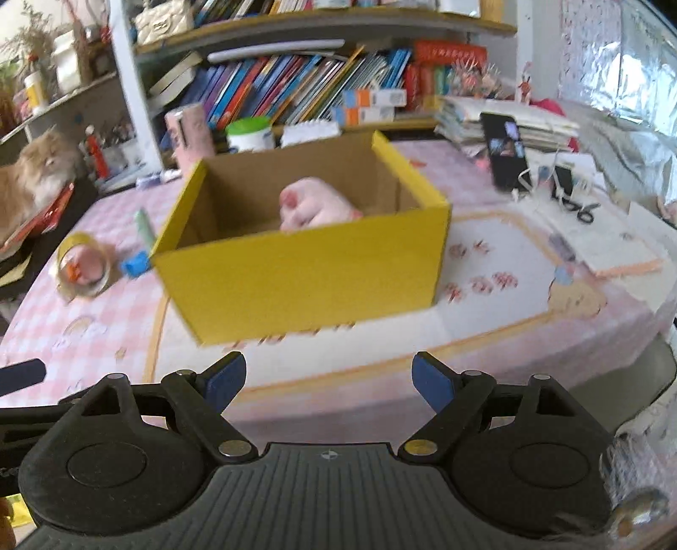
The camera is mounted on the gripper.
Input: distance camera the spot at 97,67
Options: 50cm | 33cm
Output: 50cm
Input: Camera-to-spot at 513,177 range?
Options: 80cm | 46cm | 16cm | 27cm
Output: 46cm
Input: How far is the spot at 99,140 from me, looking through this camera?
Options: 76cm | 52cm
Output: 76cm
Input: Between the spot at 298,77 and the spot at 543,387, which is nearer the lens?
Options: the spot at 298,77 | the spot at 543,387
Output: the spot at 543,387
